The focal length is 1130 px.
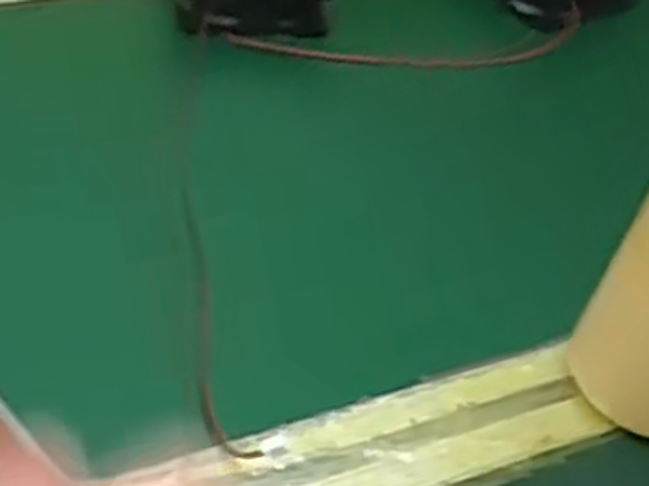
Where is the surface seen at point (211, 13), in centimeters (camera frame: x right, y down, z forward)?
(-5.9, -11.9, 58.8)

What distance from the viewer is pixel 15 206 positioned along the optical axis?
607 millimetres

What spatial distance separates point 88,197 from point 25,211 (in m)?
0.035

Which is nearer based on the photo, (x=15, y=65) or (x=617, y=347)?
(x=617, y=347)

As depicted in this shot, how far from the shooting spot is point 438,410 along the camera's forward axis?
1.353 ft

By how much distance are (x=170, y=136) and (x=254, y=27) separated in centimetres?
7.6

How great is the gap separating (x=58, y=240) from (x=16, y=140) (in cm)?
5.9

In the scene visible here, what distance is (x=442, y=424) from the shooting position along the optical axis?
409mm

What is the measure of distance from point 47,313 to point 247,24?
0.195 metres

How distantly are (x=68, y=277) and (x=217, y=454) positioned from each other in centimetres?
26.8

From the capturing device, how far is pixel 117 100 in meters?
0.611

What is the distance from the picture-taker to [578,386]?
16.79 inches

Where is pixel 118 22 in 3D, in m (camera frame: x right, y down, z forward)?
(-0.110, -0.117, 0.598)

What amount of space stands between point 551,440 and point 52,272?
1.045 ft

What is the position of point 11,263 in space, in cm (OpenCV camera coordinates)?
(-17.3, 1.1, 61.4)

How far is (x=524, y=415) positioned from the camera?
0.420m

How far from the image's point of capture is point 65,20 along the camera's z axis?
592mm

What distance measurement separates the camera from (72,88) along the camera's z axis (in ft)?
1.978

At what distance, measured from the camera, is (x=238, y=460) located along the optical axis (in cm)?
38.0
